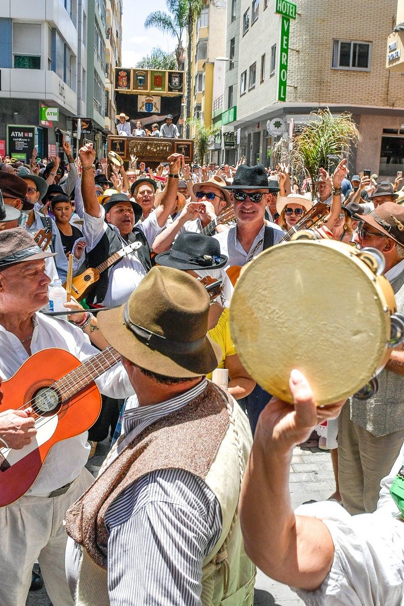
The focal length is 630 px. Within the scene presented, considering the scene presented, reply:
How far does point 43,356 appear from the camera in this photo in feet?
9.88

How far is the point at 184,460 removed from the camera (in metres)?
1.77

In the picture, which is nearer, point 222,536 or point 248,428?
point 222,536

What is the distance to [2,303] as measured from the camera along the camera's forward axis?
3.02 m

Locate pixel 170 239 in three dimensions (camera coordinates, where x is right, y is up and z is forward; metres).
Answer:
(-0.30, 0.61, 5.95)

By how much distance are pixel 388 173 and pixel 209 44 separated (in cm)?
4129

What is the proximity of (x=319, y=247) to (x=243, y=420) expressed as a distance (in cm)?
118

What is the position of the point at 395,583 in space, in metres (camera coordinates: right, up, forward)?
(0.50, -0.72, 1.62)

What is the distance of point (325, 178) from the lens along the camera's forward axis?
7.74 meters

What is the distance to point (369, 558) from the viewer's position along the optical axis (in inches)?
63.7

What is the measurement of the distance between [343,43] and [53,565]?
23.4 meters

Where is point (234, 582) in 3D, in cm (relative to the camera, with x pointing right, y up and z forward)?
(11, -90, 207)

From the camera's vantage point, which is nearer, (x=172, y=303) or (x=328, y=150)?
(x=172, y=303)

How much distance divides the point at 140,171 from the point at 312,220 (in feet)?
31.4

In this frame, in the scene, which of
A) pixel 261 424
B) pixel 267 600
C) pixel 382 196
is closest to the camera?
pixel 261 424

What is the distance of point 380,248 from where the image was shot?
3.81m

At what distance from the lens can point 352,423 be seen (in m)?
4.20

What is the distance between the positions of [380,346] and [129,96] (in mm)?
33961

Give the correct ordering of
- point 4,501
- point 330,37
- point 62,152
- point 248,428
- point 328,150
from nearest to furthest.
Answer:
1. point 248,428
2. point 4,501
3. point 328,150
4. point 330,37
5. point 62,152

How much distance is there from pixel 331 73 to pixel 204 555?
77.5 feet

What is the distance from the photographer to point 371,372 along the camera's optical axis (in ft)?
3.60

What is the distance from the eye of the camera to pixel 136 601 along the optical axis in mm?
1700
